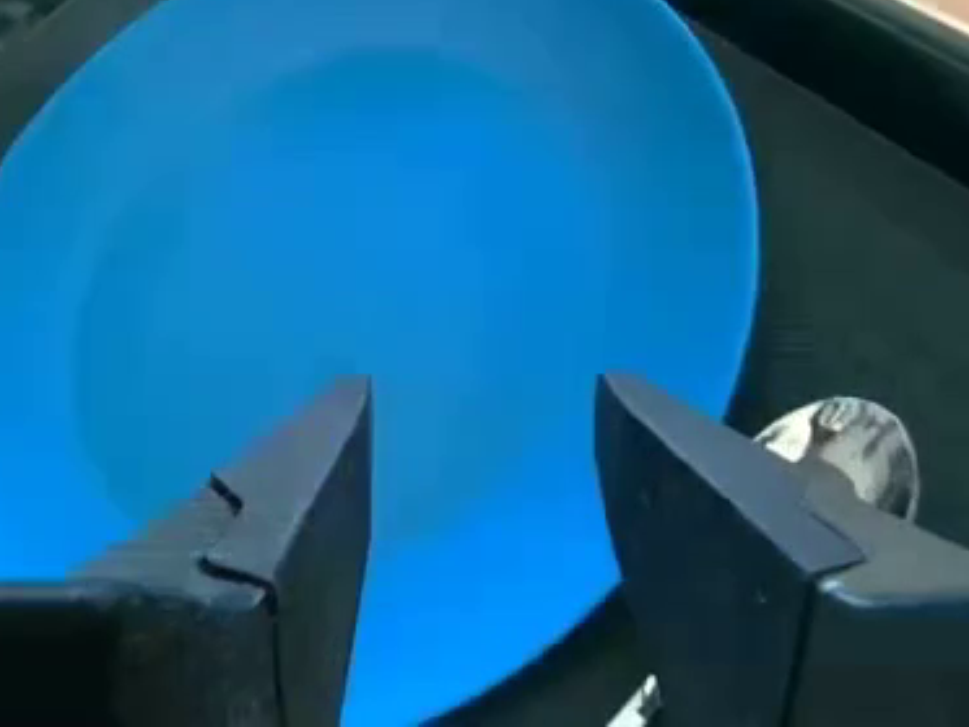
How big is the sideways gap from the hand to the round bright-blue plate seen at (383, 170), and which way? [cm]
Left by 2.0 centimeters.

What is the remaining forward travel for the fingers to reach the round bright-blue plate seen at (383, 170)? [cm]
15.5 centimeters.

